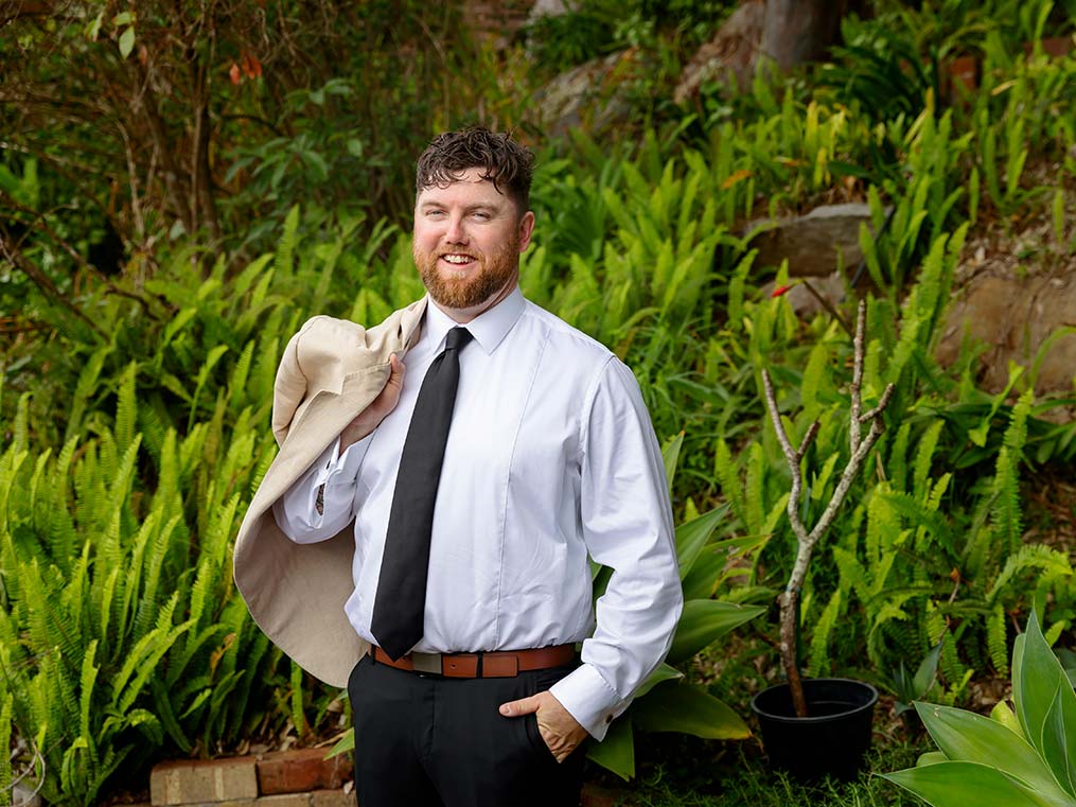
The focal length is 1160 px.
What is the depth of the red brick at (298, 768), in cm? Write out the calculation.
Opposite edges: (256, 776), (352, 765)
Physical span ≈ 28.0 cm
Span in pixels = √((352 − 256)² + (776 − 765)²) = 97 px
Depth = focal length × physical span / span in pixels = 1160 × 28.0 / 97 = 334.8 cm
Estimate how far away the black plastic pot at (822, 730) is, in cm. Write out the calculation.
Opposite edges: (752, 703), (876, 703)
Physical span ≈ 31.7 cm
Span in pixels = 876 − 752 = 124 px
Depth = focal length × physical span / span in pixels = 1160 × 31.7 / 124 = 296.5 cm
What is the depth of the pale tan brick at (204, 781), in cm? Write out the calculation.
Opposite edges: (150, 785), (257, 777)
Physical span ≈ 30.9 cm
Span in pixels = √((257 − 150)² + (785 − 777)²) = 107 px
Depth = focal length × physical span / span in pixels = 1160 × 30.9 / 107 = 335.0 cm
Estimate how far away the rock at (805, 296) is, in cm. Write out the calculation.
Opposite edges: (765, 297), (845, 285)
Physical span ≈ 37.9 cm
Span in pixels = √((845 − 765)² + (297 − 285)²) = 81 px
Depth = focal length × physical span / span in pixels = 1160 × 37.9 / 81 = 542.8 cm
